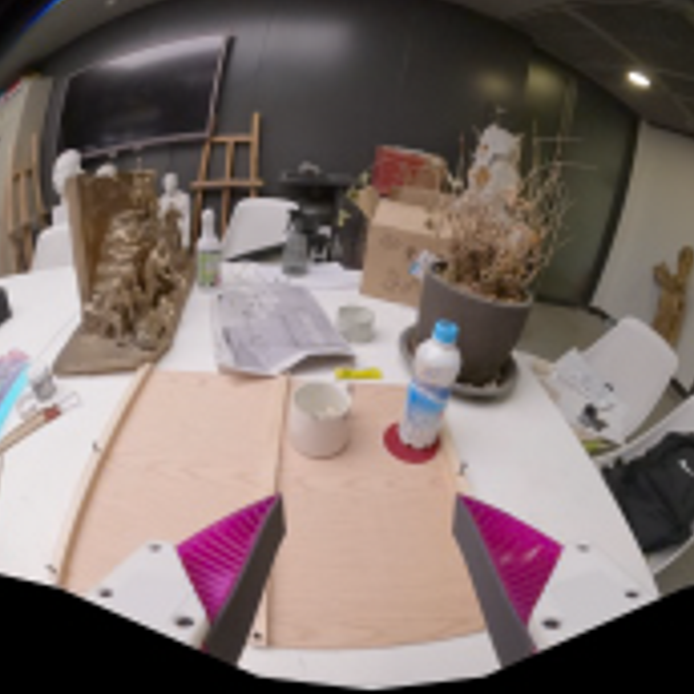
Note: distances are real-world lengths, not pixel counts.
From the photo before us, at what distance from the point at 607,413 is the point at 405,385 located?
100.0 centimetres

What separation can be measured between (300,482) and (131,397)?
337 millimetres

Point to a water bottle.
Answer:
(429, 385)

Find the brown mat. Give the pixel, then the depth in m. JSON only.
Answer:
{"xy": [344, 526], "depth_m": 0.406}

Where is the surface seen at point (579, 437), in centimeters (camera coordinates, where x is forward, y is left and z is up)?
(96.3, -77.1, -29.5)

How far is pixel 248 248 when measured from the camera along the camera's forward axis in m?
1.871

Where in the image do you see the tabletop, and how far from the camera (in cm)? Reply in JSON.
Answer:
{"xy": [566, 466], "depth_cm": 52.2}

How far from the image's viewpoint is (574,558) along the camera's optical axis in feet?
0.252

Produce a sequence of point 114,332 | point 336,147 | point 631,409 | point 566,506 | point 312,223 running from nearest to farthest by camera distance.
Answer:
point 566,506, point 114,332, point 631,409, point 312,223, point 336,147

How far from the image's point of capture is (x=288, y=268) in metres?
1.065

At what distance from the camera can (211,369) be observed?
651 millimetres

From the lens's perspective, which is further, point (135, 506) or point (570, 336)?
point (570, 336)

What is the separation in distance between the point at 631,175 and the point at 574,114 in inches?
42.98

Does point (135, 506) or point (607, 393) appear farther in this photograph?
point (607, 393)

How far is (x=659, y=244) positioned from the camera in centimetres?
247.3

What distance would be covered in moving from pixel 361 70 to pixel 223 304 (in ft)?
7.217

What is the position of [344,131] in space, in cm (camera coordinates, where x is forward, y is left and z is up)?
(218.3, 4.3, 155.1)

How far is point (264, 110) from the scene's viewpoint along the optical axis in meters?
2.017

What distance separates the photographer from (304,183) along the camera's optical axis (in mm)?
1916

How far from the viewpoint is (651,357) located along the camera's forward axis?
1.000m

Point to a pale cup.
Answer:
(324,413)
